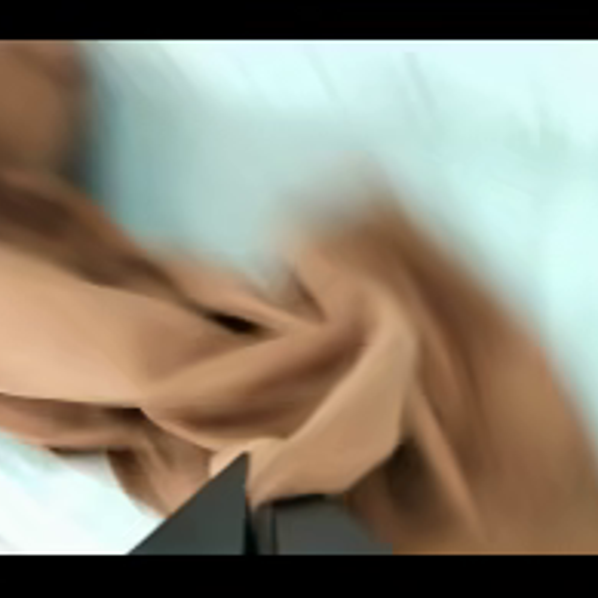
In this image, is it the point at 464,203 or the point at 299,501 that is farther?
the point at 464,203

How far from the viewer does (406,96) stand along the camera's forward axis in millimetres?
233

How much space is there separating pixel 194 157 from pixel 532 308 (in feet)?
0.48

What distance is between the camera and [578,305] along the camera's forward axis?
214mm

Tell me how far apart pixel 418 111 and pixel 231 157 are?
0.266 feet

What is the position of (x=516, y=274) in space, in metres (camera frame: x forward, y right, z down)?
(0.223, 0.067, -0.007)

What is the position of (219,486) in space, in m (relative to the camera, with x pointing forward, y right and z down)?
(0.164, -0.019, 0.044)

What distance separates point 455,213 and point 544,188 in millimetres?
28

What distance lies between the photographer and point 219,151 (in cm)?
28.3

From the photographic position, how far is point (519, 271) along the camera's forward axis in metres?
0.22

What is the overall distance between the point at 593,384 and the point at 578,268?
3.5cm

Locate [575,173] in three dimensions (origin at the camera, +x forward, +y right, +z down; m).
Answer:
(0.207, 0.077, -0.035)

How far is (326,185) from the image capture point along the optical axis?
257mm

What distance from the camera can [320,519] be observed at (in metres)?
0.15

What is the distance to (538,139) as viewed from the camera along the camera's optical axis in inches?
8.29

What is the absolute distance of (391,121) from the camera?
238mm

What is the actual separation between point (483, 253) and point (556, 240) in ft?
0.07

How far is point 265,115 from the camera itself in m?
0.27

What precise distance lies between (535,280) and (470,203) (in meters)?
0.03

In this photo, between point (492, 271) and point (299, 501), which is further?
point (492, 271)
